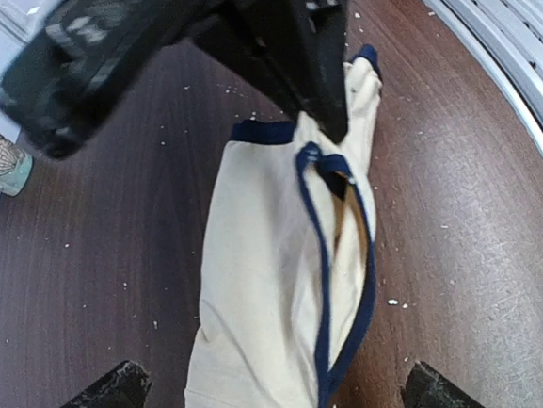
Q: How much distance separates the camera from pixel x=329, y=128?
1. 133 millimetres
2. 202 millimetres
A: 1.
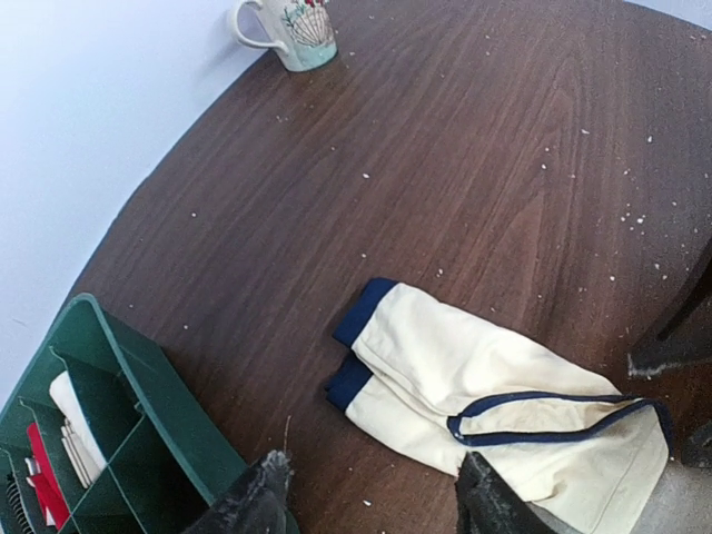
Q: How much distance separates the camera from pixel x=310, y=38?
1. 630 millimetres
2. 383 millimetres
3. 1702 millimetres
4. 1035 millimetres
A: 2.
